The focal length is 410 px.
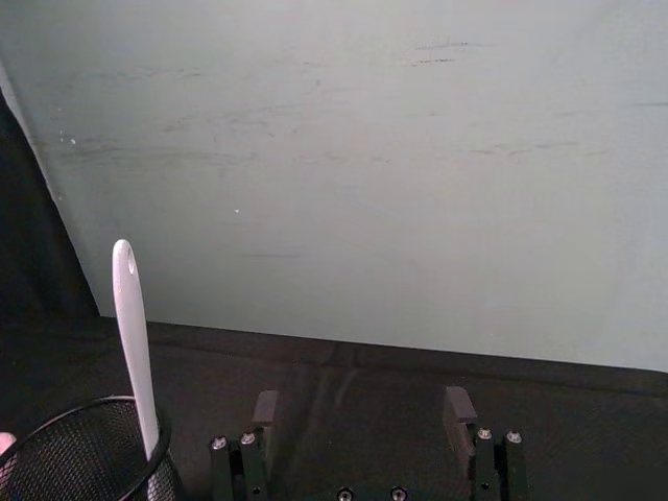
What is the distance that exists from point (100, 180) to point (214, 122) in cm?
29.5

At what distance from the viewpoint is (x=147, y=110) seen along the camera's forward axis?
0.725m

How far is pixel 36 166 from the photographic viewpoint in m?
0.809

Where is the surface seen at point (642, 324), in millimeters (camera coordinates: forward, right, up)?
(675, 513, -121)

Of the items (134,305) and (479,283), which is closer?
(134,305)

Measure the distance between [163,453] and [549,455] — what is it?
27.0 centimetres

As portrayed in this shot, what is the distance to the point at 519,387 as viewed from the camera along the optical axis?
36.2 cm

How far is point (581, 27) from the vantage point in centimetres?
52.5

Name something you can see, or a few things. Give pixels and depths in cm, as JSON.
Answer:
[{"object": "spoon", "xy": [136, 344], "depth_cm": 18.5}]

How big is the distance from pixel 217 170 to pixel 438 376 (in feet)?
1.777

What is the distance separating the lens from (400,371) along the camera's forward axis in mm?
395

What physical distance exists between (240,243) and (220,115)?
0.787ft

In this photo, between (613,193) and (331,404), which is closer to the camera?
(331,404)

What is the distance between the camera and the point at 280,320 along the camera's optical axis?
0.860 meters

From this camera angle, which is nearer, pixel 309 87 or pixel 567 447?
pixel 567 447

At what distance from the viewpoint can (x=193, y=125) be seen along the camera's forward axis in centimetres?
71.6

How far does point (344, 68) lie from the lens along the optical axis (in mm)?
617

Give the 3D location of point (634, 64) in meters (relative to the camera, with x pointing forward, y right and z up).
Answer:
(0.527, 0.389, 0.242)
